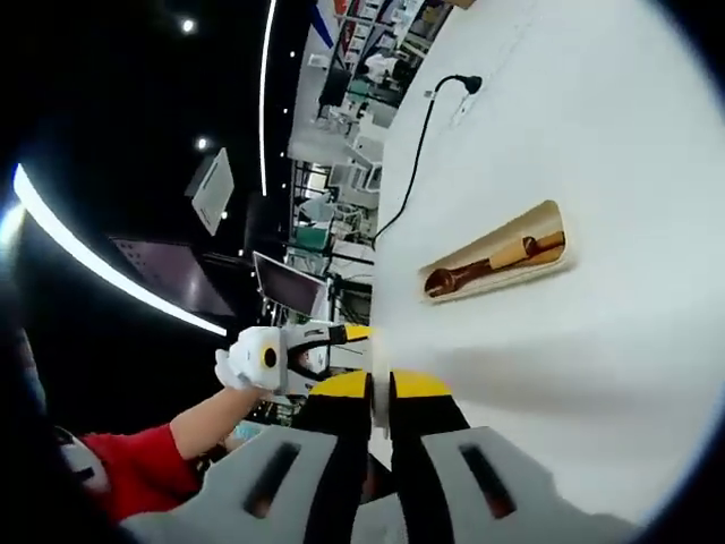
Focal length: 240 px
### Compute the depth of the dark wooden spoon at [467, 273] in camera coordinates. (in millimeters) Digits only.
249

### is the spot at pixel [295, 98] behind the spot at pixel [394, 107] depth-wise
Yes.

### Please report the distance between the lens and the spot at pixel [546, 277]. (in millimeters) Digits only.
160

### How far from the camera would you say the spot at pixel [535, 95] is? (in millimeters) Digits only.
171

